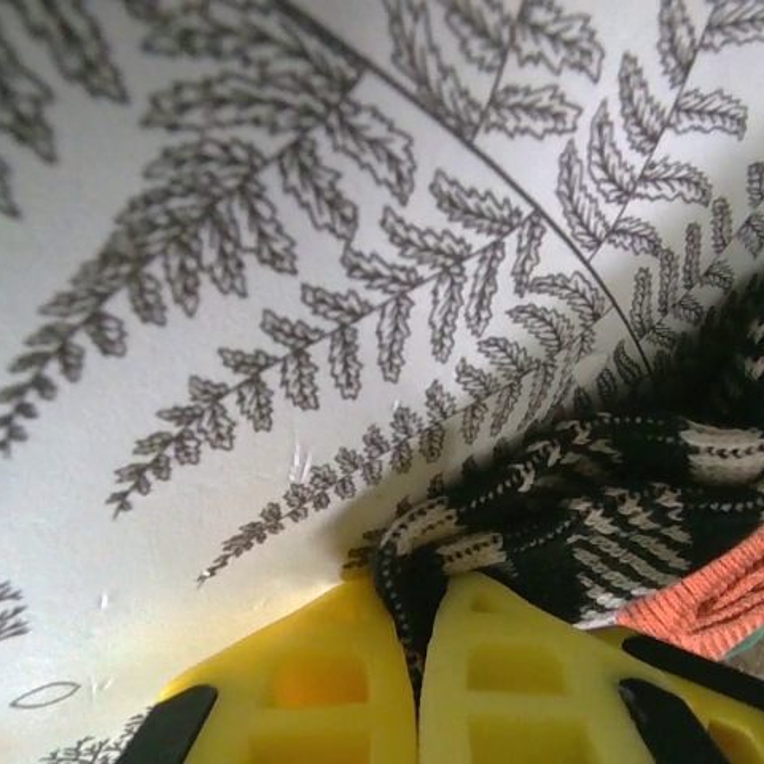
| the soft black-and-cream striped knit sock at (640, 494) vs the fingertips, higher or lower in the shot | higher |
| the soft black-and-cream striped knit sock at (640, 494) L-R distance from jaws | 3 cm right |
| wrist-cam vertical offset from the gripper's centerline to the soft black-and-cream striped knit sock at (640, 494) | 2 cm up |
